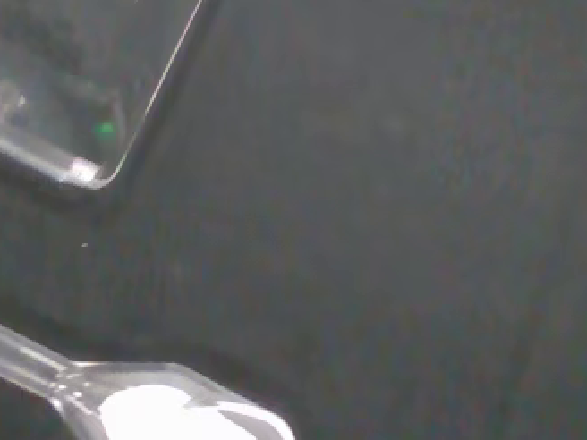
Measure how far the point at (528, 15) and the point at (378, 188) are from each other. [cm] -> 9.0cm
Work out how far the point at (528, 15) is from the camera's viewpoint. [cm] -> 38.6cm
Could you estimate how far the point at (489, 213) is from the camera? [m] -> 0.367m
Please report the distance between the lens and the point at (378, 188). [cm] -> 35.4cm
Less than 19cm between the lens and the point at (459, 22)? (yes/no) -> no
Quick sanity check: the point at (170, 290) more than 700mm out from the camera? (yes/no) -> no
